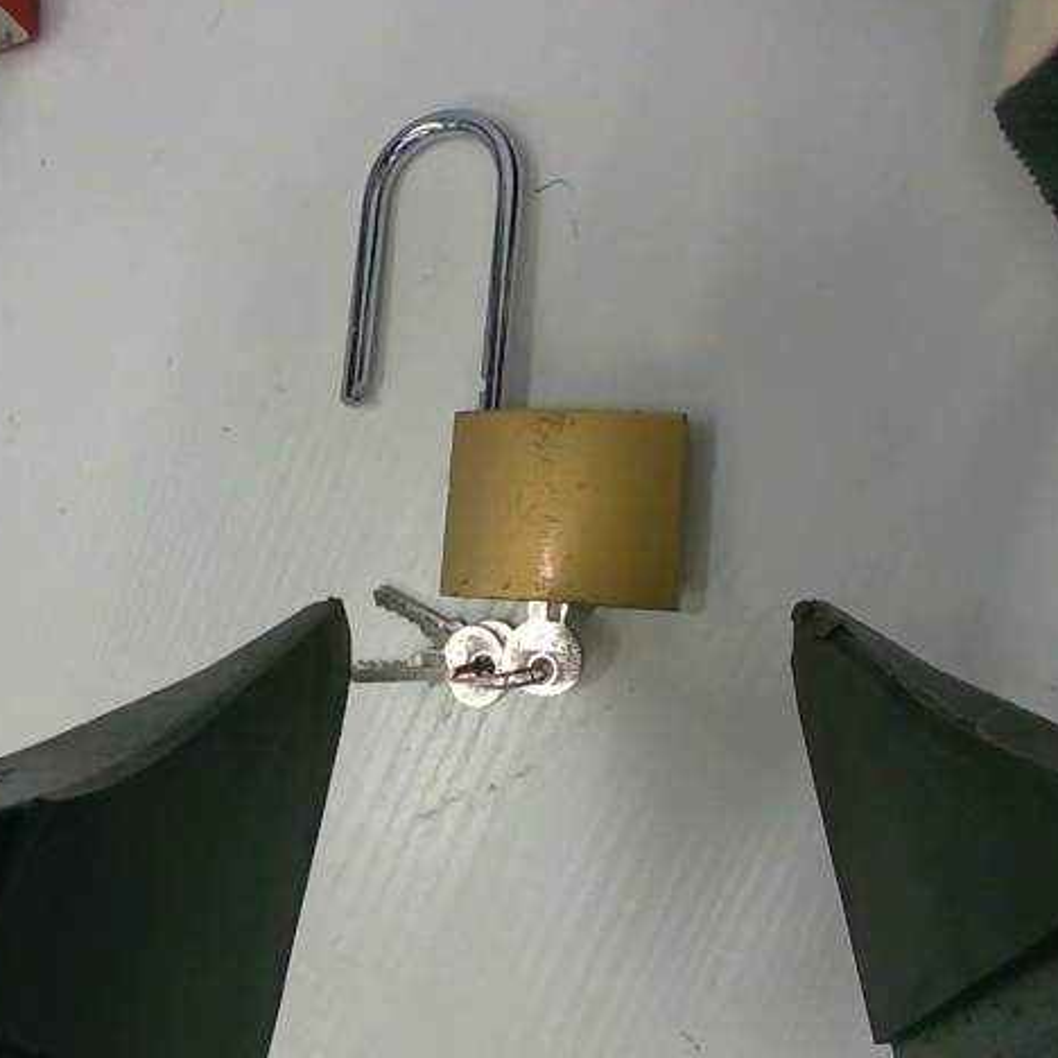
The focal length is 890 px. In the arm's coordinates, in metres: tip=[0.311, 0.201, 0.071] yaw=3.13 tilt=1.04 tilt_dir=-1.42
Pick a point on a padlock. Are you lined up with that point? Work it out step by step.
Padlock: at (568, 498)
Where the gripper would land if lowered vertically: (639, 621)
Offset right in the picture ≈ -0.012 m
Offset up in the picture ≈ 0.028 m
Picture right, in the arm's axes = (cos(yaw), sin(yaw)) = (cos(3.13), sin(3.13)) = (-1.000, 0.012)
Picture up, in the arm's axes = (-sin(yaw), cos(yaw)) = (-0.012, -1.000)
Move = offset right · picture right + offset up · picture up = -0.012 · (-1.000, 0.012) + 0.028 · (-0.012, -1.000) = (0.012, -0.028) m
Goal = tip + move = (0.311, 0.201) + (0.012, -0.028) = (0.323, 0.173) m
Distance to move = √(0.012² + (-0.028)²) = 0.030 m
Lined up (within 0.02 m)? 0.030 ≥ 0.02, so no
